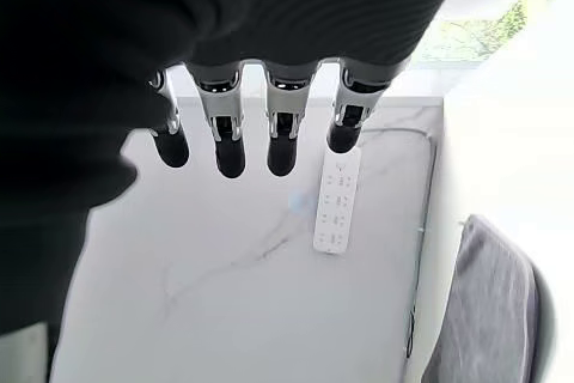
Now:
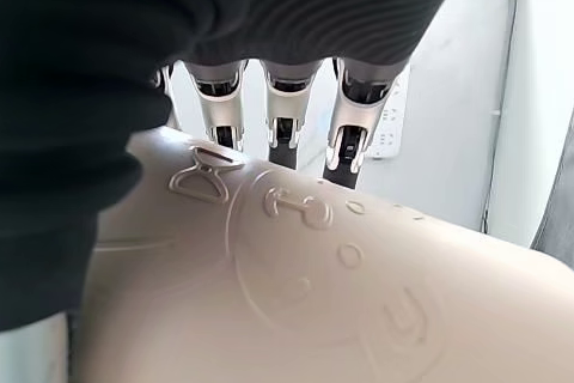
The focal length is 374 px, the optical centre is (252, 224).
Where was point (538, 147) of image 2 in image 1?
[442, 272]
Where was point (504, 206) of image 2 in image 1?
[423, 308]
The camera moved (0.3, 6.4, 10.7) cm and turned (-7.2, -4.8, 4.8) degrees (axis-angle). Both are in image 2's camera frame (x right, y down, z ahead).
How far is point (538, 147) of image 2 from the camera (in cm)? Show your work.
In image 1: (442, 272)
Lens distortion: small
Corrected for the turn = (442, 272) rotated by (7.2, 4.8, -4.8) degrees = (484, 208)
Parallax in y = 208 - 147 = 61 px
Pixels from centre = 208 - 224 = -16 px
Depth = (focal length × move down - pixels from centre × move ahead) / parallax = (374 × 6.4 - (-16) × 10.7) / 61 = (2393.6 - (-171.2)) / 61 = 2564.8 / 61 = 42.0 cm
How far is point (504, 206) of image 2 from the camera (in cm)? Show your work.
In image 1: (423, 308)
Lens distortion: small
Corrected for the turn = (423, 308) rotated by (7.2, 4.8, -4.8) degrees = (464, 246)
Parallax in x = 464 - 504 = -40 px
Pixels from centre = 464 - 252 = 212 px
Depth = (focal length × move right - pixels from centre × move ahead) / parallax = (374 × 0.3 - 212 × 10.7) / (-40) = (112.2 - 2268.4) / (-40) = -2156.2 / (-40) = 53.9 cm
